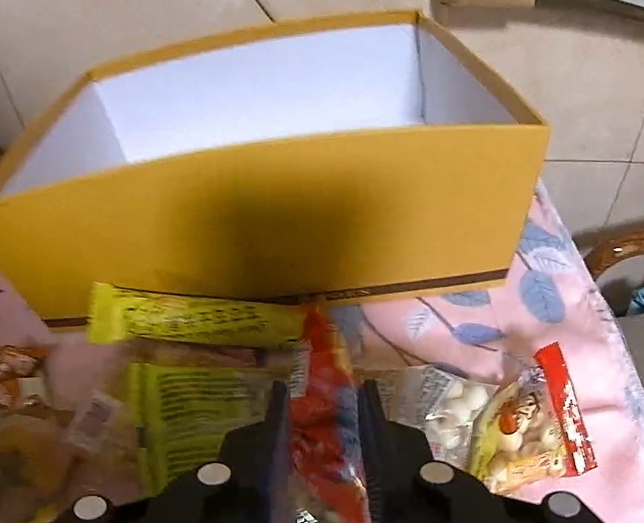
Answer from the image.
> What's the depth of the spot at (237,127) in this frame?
40.3 centimetres.
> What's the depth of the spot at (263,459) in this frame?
8.1 centimetres.
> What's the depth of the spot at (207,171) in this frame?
18.0 centimetres.
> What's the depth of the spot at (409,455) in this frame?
8.5 centimetres.
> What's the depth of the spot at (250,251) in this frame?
21.8 centimetres.
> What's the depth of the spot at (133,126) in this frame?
38.8 centimetres.
